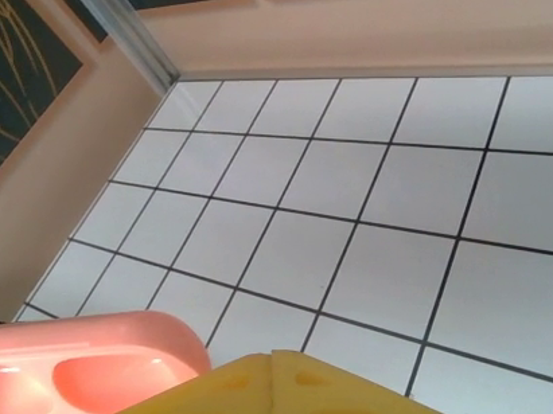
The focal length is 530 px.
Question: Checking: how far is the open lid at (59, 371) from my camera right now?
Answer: 3.8 in.

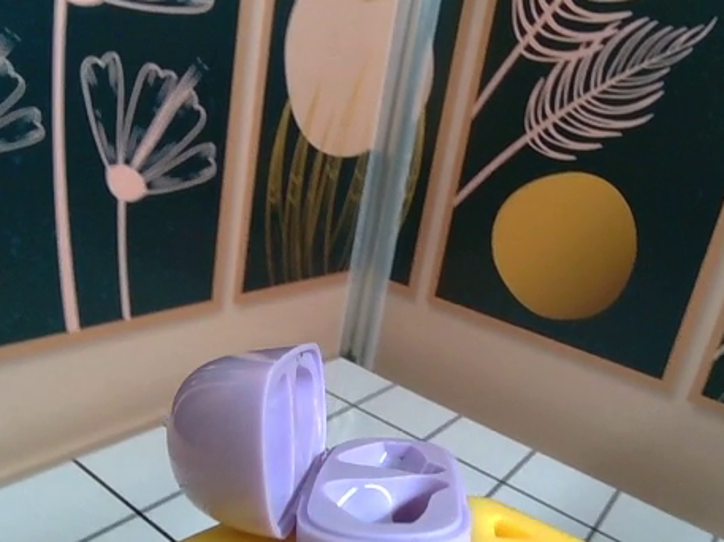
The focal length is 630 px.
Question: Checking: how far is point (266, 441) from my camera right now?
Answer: 2.7 in.

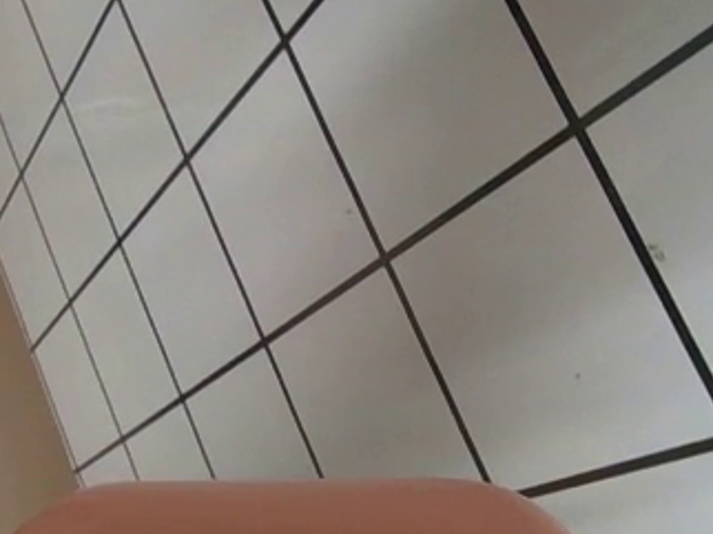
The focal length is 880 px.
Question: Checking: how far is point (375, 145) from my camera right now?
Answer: 13.2 in.

